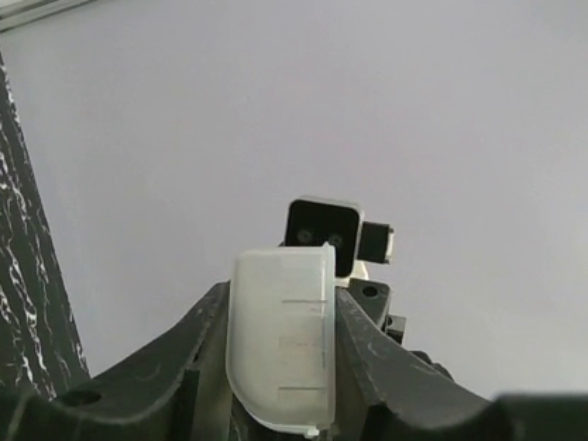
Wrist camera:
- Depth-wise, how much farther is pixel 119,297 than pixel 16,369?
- Around 23.5 cm
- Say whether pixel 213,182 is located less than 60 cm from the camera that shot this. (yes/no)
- No
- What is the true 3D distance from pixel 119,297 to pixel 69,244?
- Around 11.0 cm
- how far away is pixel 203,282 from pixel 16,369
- Around 30.2 cm
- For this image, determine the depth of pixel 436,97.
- Around 87.0 cm
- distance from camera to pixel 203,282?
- Around 83.4 cm
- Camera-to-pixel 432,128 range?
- Around 86.3 cm
